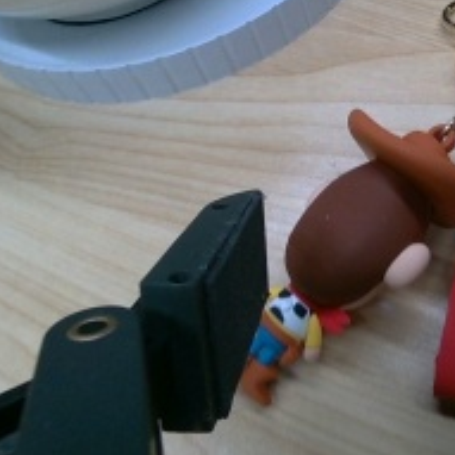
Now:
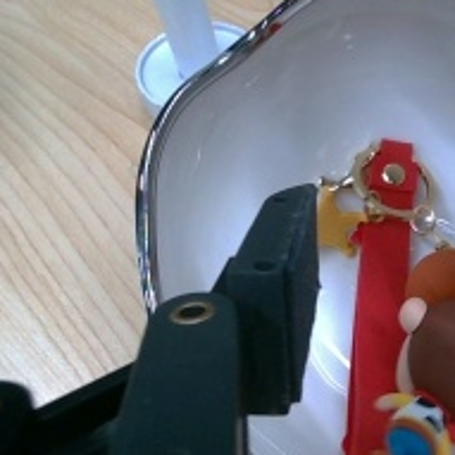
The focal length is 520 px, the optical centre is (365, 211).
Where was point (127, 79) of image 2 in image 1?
out of view
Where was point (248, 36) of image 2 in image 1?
out of view
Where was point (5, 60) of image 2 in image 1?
out of view
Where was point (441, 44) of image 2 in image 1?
out of view
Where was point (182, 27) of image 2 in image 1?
out of view
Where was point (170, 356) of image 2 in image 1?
on the gripper
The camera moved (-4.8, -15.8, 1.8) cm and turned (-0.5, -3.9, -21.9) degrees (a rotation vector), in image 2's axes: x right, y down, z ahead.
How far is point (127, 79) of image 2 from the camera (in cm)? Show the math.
Match in image 1: out of view, so can't triangulate
Depth: about 25.2 cm
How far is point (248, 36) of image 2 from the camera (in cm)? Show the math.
Match in image 1: out of view, so can't triangulate
Depth: about 13.6 cm
